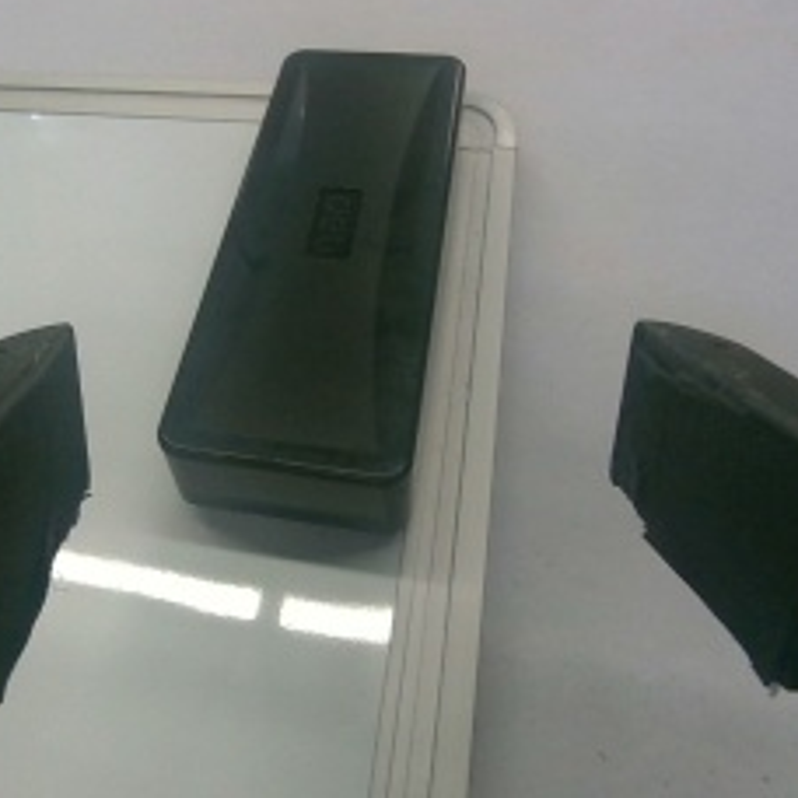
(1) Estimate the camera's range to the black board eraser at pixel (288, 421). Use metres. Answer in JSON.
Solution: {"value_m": 0.148}
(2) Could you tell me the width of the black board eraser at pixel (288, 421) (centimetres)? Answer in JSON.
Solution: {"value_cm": 4.9}
